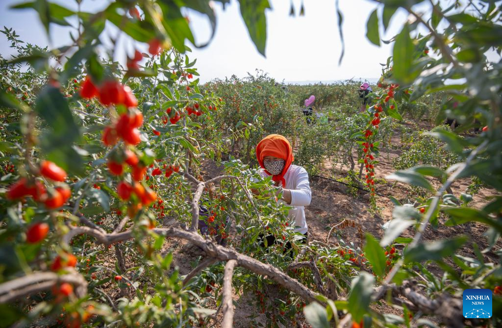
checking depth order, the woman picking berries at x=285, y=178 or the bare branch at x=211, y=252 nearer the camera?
The bare branch.
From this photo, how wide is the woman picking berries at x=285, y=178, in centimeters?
38.6 cm.
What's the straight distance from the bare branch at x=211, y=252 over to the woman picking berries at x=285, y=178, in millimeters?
1271 mm.
